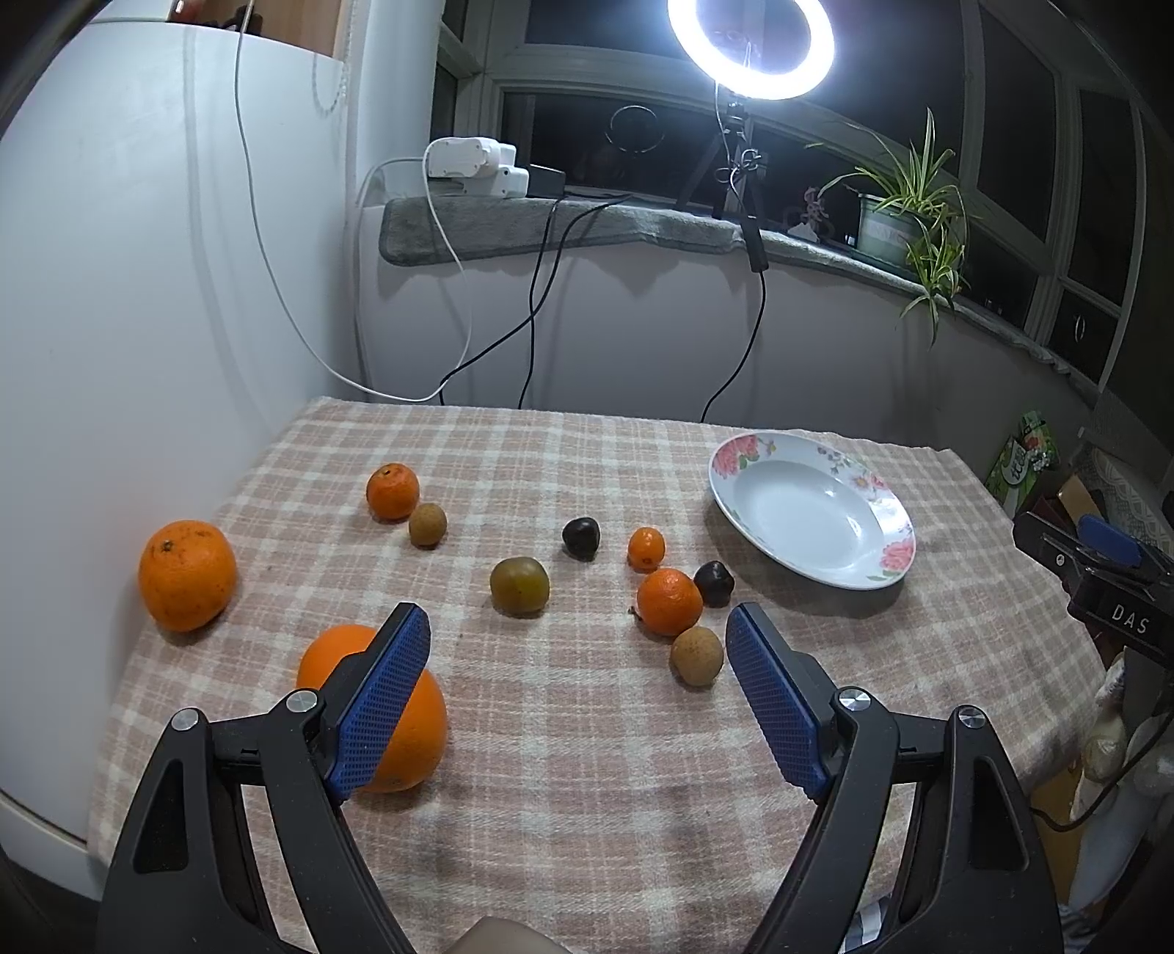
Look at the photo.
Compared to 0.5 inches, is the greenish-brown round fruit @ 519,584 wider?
yes
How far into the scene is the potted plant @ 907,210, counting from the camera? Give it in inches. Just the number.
16.8
